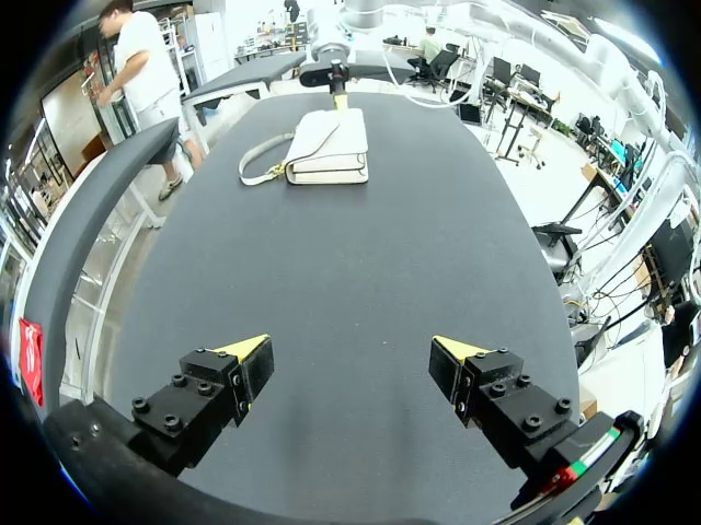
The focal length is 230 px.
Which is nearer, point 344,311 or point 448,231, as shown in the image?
point 344,311

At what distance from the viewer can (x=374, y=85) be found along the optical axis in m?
1.40

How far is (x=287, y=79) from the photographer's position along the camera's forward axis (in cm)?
370.4

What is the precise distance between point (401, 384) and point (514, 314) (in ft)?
0.61

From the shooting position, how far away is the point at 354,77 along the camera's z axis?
116.4 cm

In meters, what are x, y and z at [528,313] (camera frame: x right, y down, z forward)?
(0.257, 0.076, 0.256)

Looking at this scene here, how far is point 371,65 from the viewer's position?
1094 mm

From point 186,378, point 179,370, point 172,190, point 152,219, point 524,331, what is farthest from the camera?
point 172,190

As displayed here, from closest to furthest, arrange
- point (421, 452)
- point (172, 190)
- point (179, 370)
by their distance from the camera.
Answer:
point (421, 452)
point (179, 370)
point (172, 190)

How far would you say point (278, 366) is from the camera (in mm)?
227

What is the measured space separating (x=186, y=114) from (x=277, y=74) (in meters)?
0.71

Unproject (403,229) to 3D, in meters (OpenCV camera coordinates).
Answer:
(0.078, -0.047, 0.332)

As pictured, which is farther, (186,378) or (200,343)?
(200,343)

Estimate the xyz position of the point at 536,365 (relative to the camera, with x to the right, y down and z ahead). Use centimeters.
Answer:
(25.2, 14.2, 21.4)

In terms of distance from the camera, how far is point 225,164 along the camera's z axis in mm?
440

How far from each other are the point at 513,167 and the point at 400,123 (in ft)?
6.08

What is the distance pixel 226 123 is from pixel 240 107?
545mm

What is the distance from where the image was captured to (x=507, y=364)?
6.2 cm

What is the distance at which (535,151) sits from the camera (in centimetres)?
191.2

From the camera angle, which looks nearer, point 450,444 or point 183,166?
point 450,444

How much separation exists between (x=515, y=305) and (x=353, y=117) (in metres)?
0.45

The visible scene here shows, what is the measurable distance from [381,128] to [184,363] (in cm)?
60.2

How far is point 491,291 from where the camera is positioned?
0.28 meters
